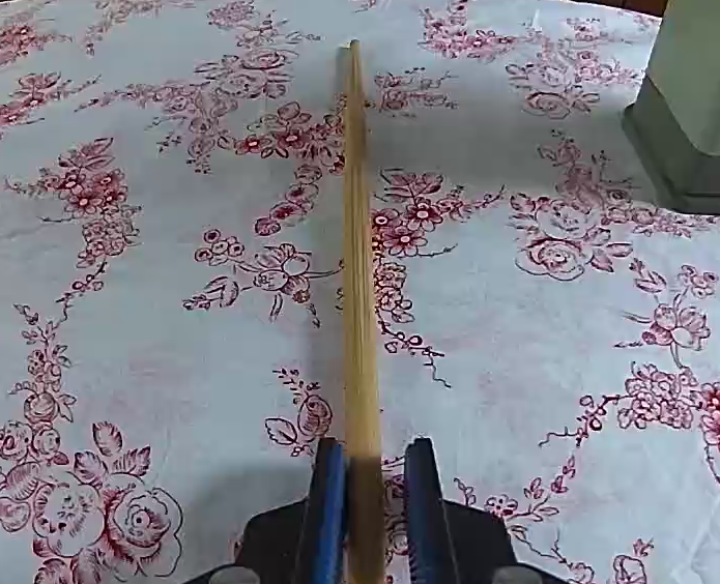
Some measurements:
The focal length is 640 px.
Point (x=404, y=205) from point (x=416, y=369), distance in cm? Leave out the unit.
Answer:
5.5
How much distance separates the camera from point (x=404, y=205) in cm? Leave out the unit.
Answer:
18.0
Distance of point (x=274, y=572) from camera < 11 centimetres? True or false?
Answer:
True.
Which is closest to the camera between point (x=113, y=285) and point (x=5, y=458)?
Answer:
point (x=5, y=458)
How far from the camera would you say point (x=553, y=59) is in cm? Leave out the unit.
Answer:
23.6
Estimate how far from the lens point (x=416, y=369) is. I need it in cm. Leave out the unit.
Answer:
14.6
What's the camera depth reading for point (x=544, y=508) in cm? Leave out the unit.
Answer:
12.4
